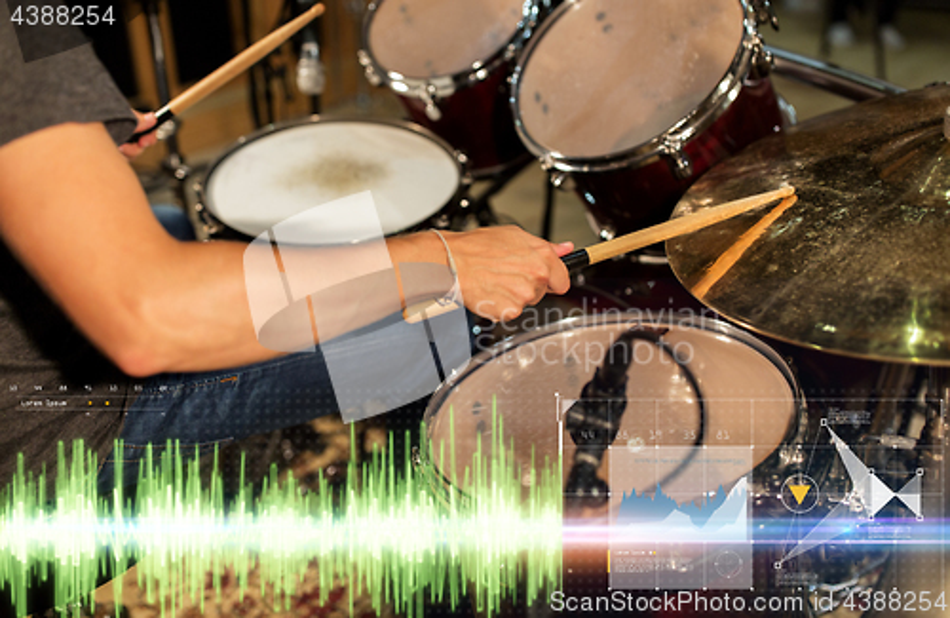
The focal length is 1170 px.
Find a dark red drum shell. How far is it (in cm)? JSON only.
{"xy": [658, 175], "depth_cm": 140.8}
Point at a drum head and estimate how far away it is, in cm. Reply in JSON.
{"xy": [650, 394], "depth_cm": 126.7}
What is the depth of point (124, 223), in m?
1.00
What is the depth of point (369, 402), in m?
1.38
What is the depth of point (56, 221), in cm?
97.1
